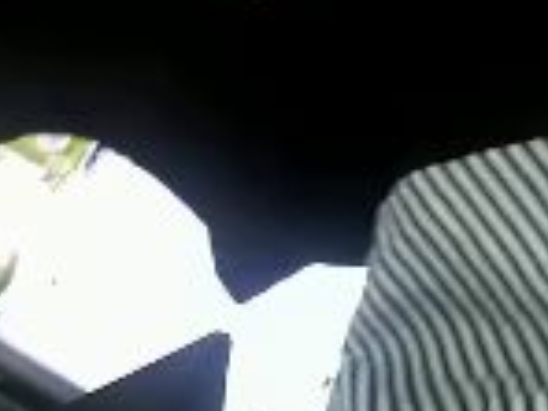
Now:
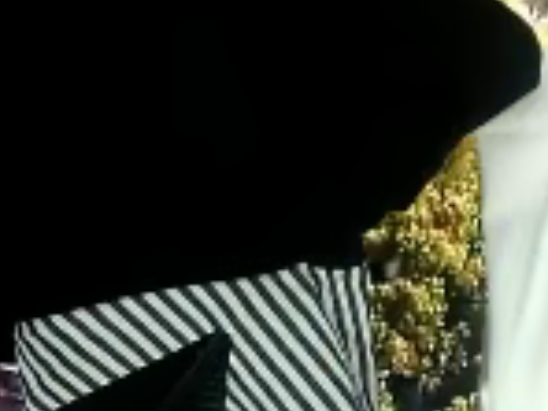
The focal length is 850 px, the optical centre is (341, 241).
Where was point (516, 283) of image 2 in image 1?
out of view
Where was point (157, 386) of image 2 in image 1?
on the gripper
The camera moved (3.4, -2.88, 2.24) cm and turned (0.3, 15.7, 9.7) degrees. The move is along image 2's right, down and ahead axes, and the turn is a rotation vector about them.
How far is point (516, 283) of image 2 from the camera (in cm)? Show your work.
Same point in image 1: out of view, so can't triangulate
Estimated depth ≈ 40.3 cm
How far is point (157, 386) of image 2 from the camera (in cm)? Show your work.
Same point in image 1: it moves with the camera, so can't triangulate
Estimated depth ≈ 14.4 cm
